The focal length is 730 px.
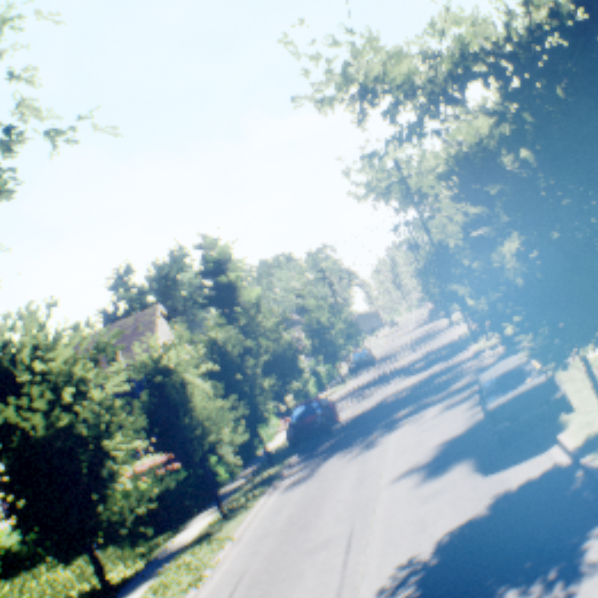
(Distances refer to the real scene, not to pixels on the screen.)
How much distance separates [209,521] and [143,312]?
43986mm

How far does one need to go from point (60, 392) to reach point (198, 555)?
690 cm

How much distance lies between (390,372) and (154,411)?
29.5 metres

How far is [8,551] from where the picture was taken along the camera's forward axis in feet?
101

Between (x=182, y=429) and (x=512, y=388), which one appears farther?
(x=182, y=429)

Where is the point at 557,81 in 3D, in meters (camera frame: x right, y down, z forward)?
(2.77, -2.33, 7.33)

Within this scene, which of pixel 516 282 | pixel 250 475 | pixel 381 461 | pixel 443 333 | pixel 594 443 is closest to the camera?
pixel 516 282

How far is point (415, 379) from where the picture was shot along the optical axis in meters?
39.9

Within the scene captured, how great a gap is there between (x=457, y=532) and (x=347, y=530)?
4.18 metres

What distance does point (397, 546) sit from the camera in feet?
46.1

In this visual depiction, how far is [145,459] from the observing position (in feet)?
191

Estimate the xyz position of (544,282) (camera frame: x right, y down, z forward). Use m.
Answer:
(2.76, -0.18, 7.90)

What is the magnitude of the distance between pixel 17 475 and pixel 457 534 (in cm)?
843

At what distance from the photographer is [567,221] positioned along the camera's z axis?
23.2 ft

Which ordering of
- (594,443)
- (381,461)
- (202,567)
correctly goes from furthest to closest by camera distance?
(381,461), (202,567), (594,443)

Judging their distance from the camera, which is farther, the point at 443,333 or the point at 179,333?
the point at 443,333

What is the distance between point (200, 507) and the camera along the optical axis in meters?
28.8

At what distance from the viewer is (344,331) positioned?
210 ft

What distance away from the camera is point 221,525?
2370 cm

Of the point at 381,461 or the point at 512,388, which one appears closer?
the point at 512,388

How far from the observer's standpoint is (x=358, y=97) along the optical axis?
4343 centimetres

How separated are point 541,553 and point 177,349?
15953mm

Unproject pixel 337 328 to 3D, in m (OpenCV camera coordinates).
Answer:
(3.31, 2.14, 57.53)
